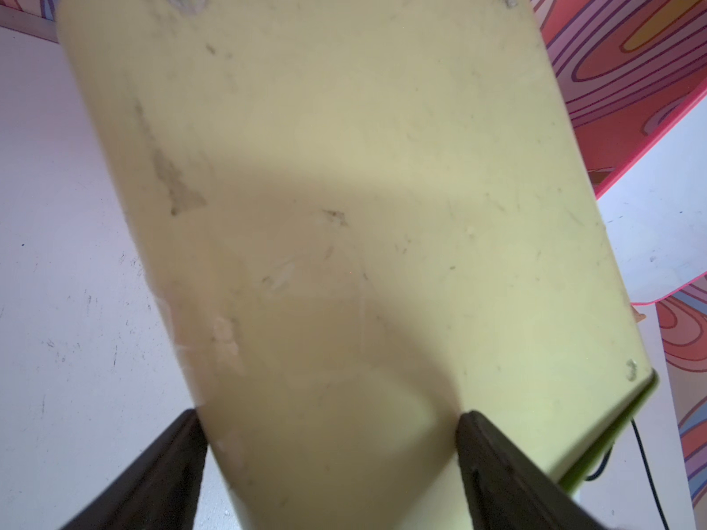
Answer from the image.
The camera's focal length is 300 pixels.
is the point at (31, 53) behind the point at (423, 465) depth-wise yep
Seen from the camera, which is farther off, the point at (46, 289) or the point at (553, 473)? the point at (46, 289)
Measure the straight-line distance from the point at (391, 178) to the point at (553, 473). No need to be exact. around 5 in
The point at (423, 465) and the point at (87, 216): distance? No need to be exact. around 12 in
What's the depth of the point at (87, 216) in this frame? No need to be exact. around 9 in
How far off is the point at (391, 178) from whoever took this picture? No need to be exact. around 4 in
